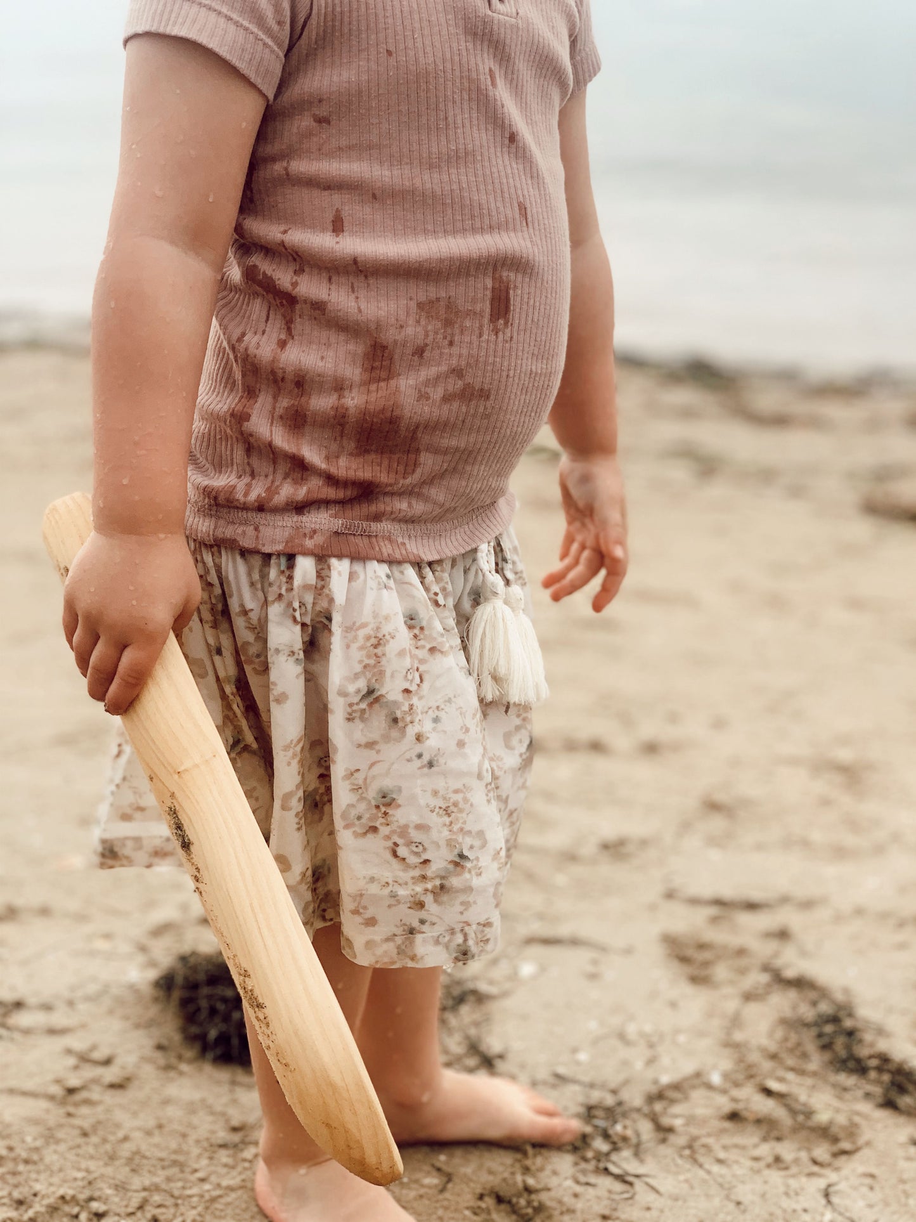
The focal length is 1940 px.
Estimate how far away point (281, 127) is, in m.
0.896
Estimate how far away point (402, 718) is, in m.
0.942
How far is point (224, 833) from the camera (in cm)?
84.2
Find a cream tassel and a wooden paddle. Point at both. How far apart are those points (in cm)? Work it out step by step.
Cream tassel: pixel (503, 642), depth ~ 97.5 cm
Wooden paddle: pixel (245, 898), depth ~ 82.9 cm
Difference across the image ~ 15.6 cm
Depth difference = 97.5 - 82.9 = 14.6 cm
Distance = sqrt(difference across the image**2 + depth difference**2) = sqrt(15.6**2 + 14.6**2) = 21.4 cm
